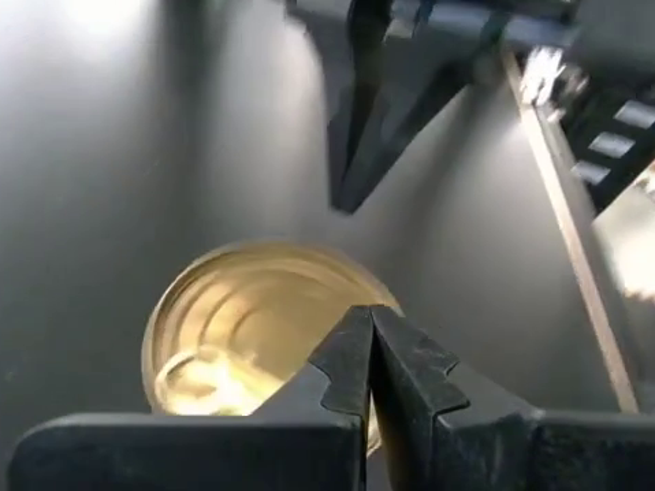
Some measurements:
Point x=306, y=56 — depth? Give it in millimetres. 342 mm
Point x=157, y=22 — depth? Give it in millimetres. 323 mm
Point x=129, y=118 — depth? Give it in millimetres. 246 mm
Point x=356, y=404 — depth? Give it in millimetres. 61 mm
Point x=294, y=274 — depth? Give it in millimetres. 150 mm
